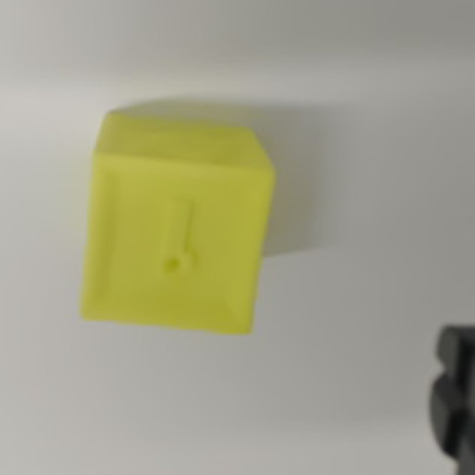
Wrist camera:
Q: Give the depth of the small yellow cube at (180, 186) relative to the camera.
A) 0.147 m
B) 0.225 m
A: B
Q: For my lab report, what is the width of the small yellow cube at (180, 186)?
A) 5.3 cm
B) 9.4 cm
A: A
